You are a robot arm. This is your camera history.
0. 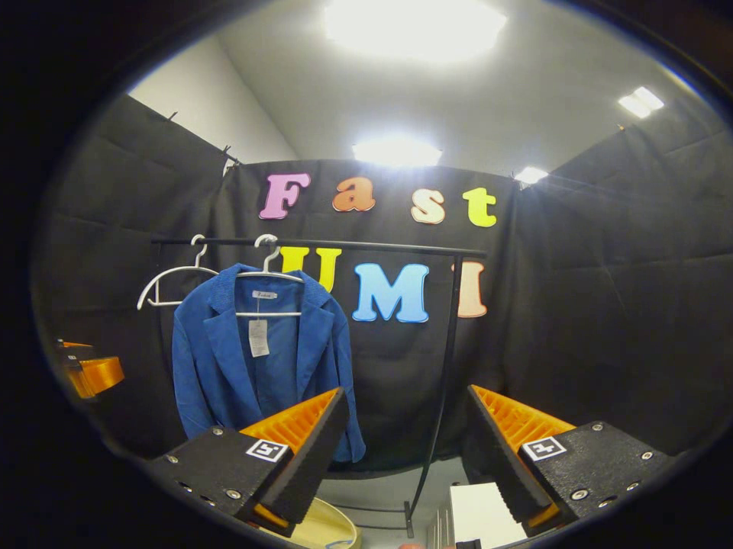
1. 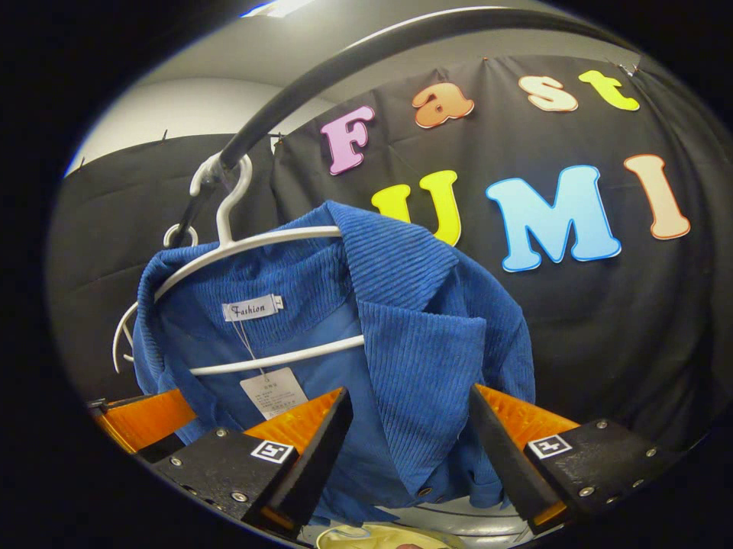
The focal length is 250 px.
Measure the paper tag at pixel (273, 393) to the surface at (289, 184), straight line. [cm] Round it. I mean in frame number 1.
Roughly 107 centimeters.
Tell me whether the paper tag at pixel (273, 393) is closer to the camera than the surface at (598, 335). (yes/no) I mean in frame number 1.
Yes.
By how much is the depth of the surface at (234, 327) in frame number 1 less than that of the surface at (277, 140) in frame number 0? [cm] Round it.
247 centimeters.
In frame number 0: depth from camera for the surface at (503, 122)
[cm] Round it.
Roughly 189 centimeters.
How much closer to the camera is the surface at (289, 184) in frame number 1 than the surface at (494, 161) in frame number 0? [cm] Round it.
169 centimeters.
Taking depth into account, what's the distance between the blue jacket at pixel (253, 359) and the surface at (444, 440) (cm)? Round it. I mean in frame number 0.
Roughly 120 centimeters.
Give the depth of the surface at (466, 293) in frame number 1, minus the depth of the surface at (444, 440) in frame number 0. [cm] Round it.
-87 centimeters.
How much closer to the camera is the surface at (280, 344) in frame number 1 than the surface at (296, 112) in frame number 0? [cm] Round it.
194 centimeters.
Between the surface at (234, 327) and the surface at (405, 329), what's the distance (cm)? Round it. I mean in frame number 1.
Roughly 13 centimeters.
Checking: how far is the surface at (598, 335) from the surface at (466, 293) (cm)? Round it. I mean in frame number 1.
Roughly 66 centimeters.
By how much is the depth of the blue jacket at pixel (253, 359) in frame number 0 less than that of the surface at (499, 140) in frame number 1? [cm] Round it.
8 centimeters.
